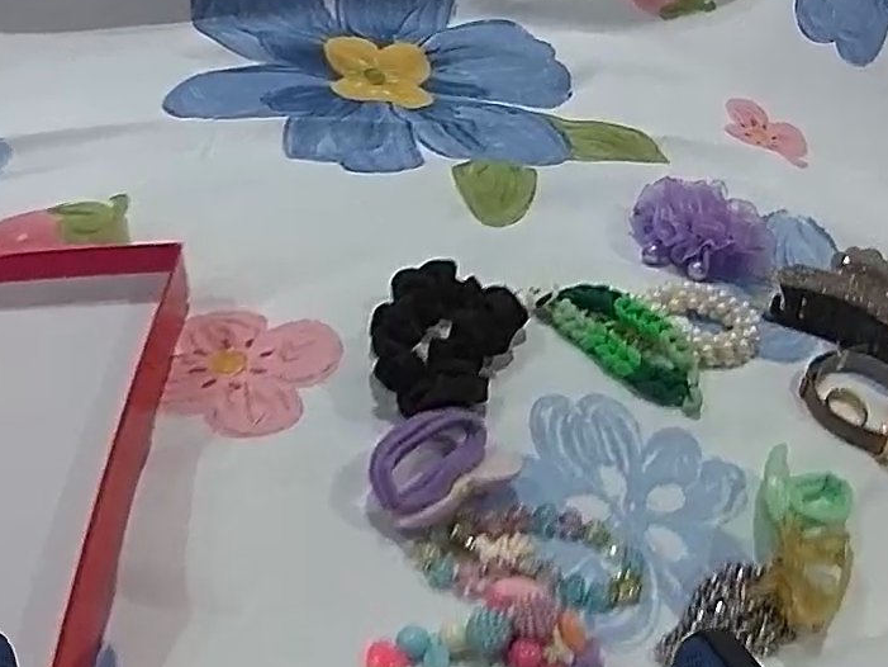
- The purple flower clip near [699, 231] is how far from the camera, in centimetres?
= 37.1
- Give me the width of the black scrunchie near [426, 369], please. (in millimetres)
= 49
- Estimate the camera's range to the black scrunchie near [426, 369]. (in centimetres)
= 28.9
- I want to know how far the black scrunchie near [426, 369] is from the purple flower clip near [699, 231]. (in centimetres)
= 19.3
